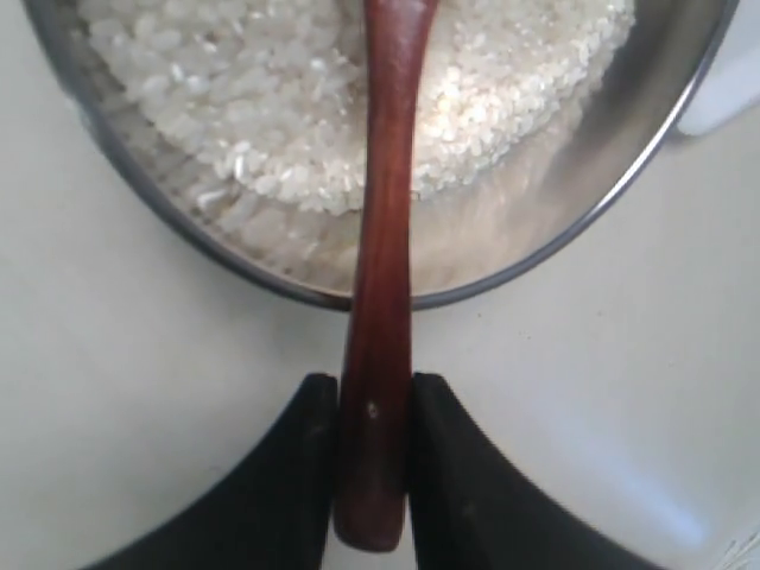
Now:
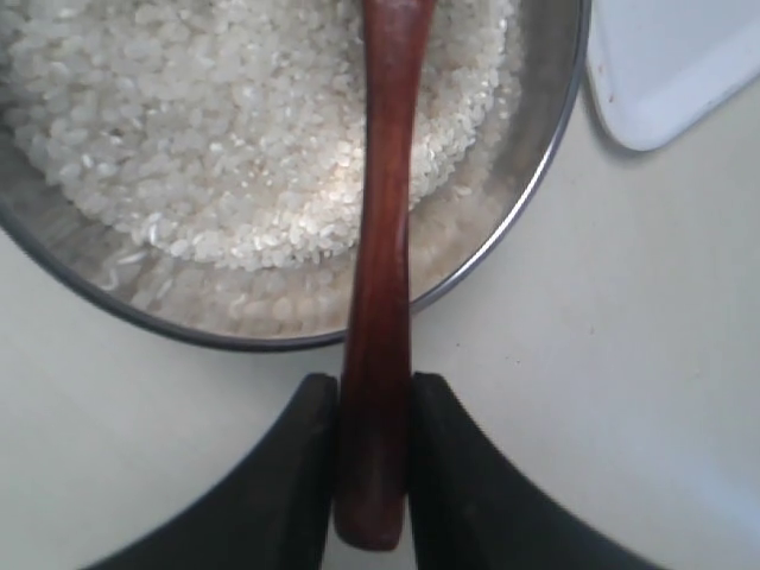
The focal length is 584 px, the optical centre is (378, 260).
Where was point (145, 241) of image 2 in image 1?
[230, 175]
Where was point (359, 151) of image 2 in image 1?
[469, 79]
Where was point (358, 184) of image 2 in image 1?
[459, 120]
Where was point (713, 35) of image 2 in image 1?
out of view
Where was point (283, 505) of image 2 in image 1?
on the gripper
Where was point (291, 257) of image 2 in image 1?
hidden
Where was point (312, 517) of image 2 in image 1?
on the gripper
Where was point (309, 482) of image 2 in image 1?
on the gripper
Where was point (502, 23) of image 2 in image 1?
out of view
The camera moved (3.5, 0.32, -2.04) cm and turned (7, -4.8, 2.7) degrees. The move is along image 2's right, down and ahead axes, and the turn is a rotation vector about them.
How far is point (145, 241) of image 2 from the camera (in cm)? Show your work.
In image 1: (230, 175)
Lens distortion: small
Corrected for the turn = (230, 175) rotated by (-7, 4.8, -2.7) degrees = (280, 254)
Parallax in x = 280 - 145 = 135 px
Pixels from centre = 280 - 378 = -98 px
Depth = (focal length · move right - pixels from centre · move ahead) / parallax = (584 · 3.5 - (-98) · (-2.04)) / 135 = (2044 - 199.92) / 135 = 1844.08 / 135 = 13.7 cm
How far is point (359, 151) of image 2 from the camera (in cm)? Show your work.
In image 1: (469, 79)
Lens distortion: small
Corrected for the turn = (469, 79) rotated by (-7, 4.8, -2.7) degrees = (509, 147)
Parallax in x = 509 - 359 = 150 px
Pixels from centre = 509 - 378 = 131 px
Depth = (focal length · move right - pixels from centre · move ahead) / parallax = (584 · 3.5 - 131 · (-2.04)) / 150 = (2044 - (-267.24)) / 150 = 2311.24 / 150 = 15.4 cm
